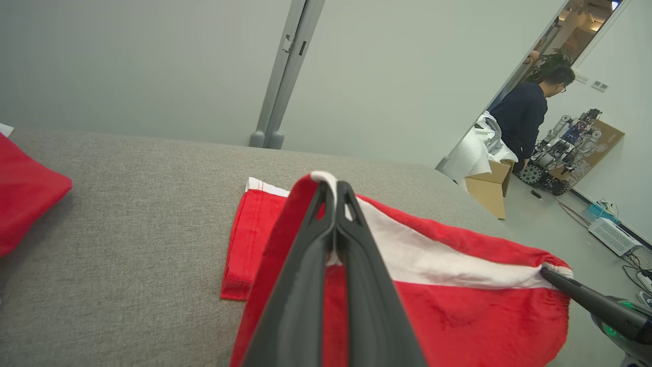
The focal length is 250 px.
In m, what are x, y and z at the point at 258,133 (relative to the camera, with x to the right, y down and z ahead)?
(-0.181, -0.115, 0.673)

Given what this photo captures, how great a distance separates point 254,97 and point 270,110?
0.05 meters

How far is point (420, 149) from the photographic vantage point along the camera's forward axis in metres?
1.03

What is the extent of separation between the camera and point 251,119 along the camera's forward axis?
0.64 metres

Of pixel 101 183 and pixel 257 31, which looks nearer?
pixel 101 183

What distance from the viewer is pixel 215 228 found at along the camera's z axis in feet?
0.70

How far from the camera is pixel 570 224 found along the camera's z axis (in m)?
2.02

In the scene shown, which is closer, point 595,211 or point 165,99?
point 165,99

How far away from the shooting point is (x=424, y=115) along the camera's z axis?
89.4 cm

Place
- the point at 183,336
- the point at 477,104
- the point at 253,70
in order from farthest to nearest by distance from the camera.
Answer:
the point at 477,104, the point at 253,70, the point at 183,336

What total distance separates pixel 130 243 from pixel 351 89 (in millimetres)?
632

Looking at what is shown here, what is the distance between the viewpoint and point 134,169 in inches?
8.96

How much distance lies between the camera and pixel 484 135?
1227mm

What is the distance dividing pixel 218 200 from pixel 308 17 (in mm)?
471

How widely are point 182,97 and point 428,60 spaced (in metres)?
0.67

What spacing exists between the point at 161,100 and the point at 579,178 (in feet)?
11.79

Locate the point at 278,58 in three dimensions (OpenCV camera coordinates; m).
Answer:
(-0.108, -0.270, 0.565)

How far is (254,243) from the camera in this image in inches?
8.14

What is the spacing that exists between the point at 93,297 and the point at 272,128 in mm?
563

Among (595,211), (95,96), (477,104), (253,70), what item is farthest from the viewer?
(595,211)

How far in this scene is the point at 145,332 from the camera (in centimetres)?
14.2

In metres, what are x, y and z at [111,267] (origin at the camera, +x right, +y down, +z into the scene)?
(-0.142, 0.061, 0.159)

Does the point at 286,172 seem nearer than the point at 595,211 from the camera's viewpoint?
Yes
